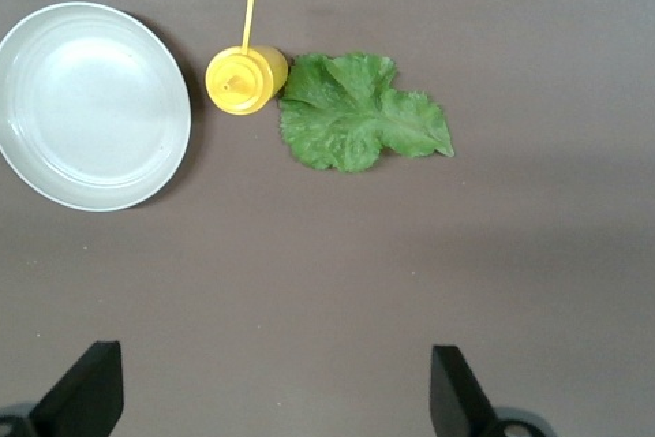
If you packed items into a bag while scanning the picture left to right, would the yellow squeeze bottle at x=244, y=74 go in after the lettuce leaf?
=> no
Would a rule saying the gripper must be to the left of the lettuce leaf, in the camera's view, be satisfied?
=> yes
